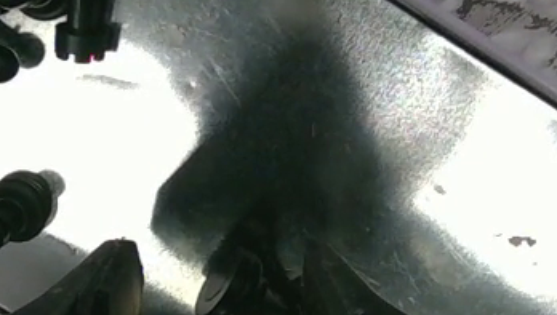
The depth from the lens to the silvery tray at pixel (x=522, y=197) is 15.8 cm.
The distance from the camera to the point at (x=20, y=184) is 16.0 cm.
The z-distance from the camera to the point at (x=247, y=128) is 15.8 cm.
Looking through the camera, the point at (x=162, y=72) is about 15.6 cm away.
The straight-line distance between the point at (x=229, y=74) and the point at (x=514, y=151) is 6.5 cm.
